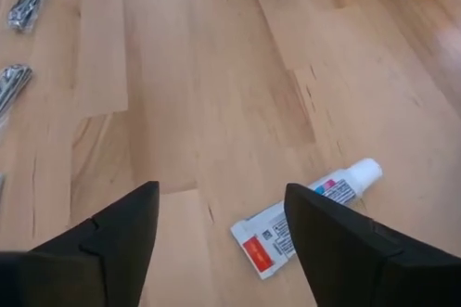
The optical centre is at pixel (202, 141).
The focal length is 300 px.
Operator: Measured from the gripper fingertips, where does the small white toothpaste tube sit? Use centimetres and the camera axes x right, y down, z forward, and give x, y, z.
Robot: 2.8, 3.8, 7.7
